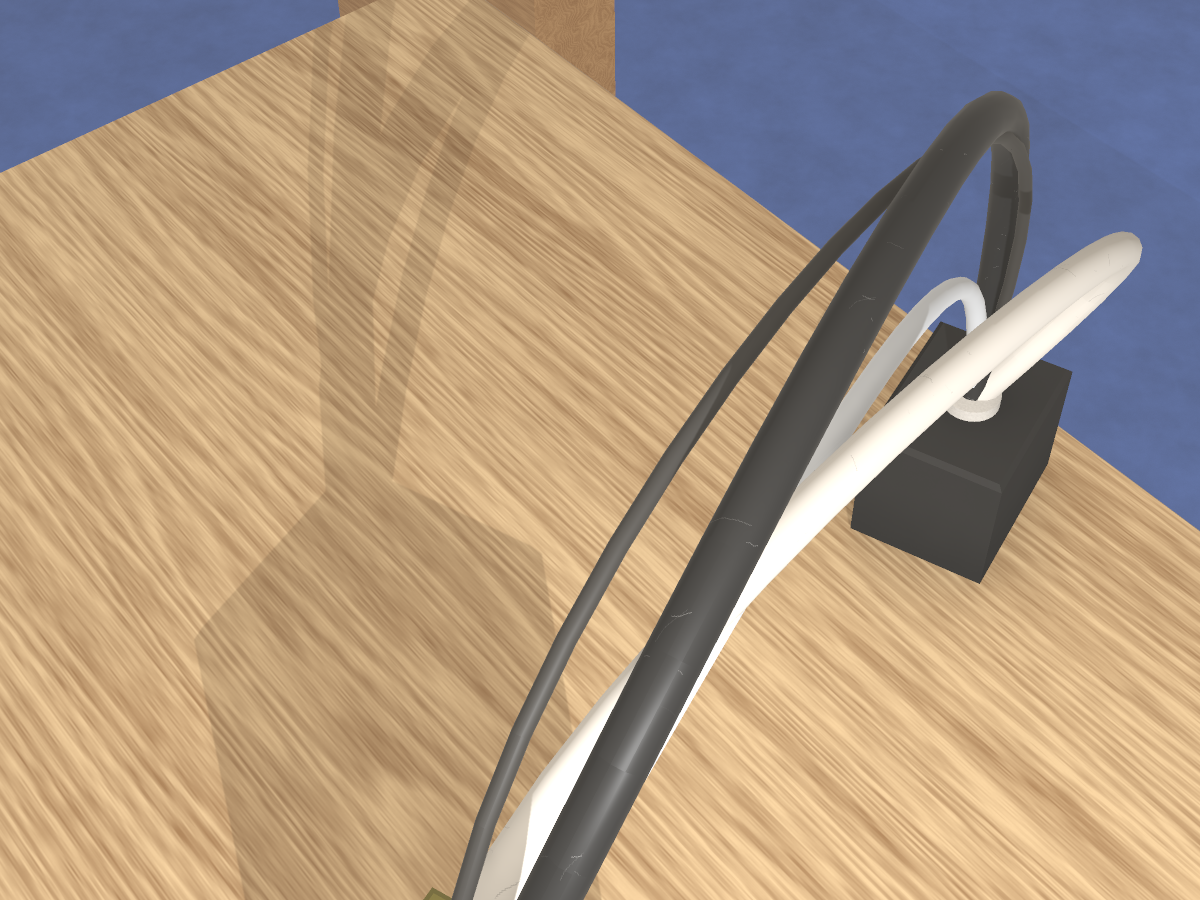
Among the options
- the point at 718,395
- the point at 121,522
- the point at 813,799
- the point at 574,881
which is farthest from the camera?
the point at 121,522

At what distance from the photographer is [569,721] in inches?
25.79

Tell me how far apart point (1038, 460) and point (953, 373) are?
0.843 ft

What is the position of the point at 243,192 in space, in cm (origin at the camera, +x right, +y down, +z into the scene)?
(-17.1, -12.3, 85.4)

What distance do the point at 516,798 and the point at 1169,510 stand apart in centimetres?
29.0

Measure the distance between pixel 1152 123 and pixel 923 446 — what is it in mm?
1394

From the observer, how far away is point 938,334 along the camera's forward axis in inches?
27.65

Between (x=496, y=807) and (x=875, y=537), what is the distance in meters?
0.37

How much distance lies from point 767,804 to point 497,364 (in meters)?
0.24

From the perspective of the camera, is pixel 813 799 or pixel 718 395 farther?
pixel 813 799

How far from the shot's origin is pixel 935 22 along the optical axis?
6.730ft

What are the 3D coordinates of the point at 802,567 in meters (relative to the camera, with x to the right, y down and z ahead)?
(0.080, 0.046, 0.701)

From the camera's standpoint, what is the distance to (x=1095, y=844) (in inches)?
24.38

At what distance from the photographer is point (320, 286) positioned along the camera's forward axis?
2.658 feet

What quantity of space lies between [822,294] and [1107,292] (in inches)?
7.80

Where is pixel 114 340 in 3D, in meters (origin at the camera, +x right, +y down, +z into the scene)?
(-0.215, -0.048, 0.789)

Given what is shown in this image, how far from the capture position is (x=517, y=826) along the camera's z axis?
15.60 inches

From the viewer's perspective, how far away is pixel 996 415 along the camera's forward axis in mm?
674

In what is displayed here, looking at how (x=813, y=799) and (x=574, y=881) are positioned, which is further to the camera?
(x=813, y=799)

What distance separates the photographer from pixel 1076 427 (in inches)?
64.40

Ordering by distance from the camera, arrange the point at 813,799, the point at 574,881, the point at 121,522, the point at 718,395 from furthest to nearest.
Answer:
the point at 121,522 → the point at 813,799 → the point at 718,395 → the point at 574,881

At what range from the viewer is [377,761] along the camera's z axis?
645 mm
